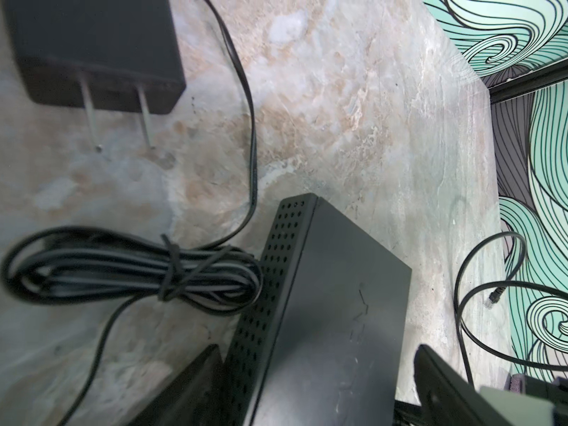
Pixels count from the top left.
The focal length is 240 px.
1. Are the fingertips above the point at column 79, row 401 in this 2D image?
Yes
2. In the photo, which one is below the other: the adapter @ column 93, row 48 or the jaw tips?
The jaw tips
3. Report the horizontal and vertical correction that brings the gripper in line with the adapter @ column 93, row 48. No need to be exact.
Left by 6cm; up by 10cm
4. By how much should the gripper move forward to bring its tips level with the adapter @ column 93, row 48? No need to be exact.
1cm
